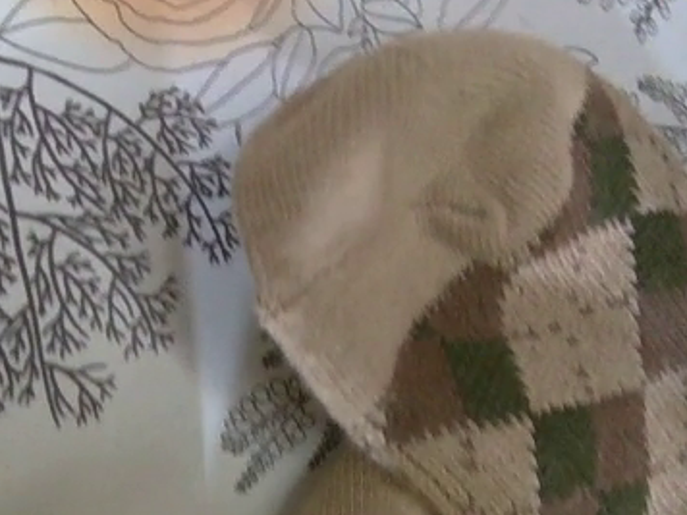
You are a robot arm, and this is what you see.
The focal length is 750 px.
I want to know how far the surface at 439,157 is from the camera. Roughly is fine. 10 cm
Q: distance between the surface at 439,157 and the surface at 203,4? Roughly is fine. 4 cm
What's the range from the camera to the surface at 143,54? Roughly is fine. 10 cm
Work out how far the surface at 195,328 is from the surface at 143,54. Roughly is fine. 4 cm
